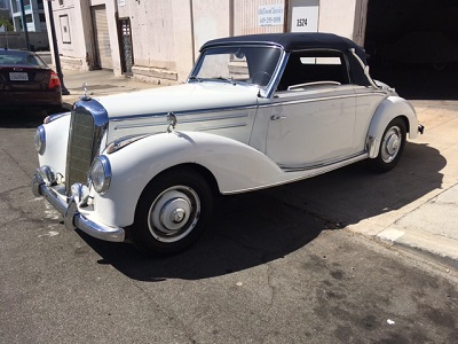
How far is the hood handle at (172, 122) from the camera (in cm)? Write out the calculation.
Edges: (171, 112), (171, 132)
Real size: about 13.9 cm
Size in pixels = 132 - 112 = 20 px
Focal length: about 380 px
Depth = focal length * real size / size in pixels = 380 * 13.9 / 20 = 264.1 cm
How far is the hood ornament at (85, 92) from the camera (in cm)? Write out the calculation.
Edges: (84, 82), (89, 100)
Real size: about 13.5 cm
Size in pixels = sqrt((89 - 84)^2 + (100 - 82)^2) = 19 px
Depth = focal length * real size / size in pixels = 380 * 13.5 / 19 = 270.0 cm
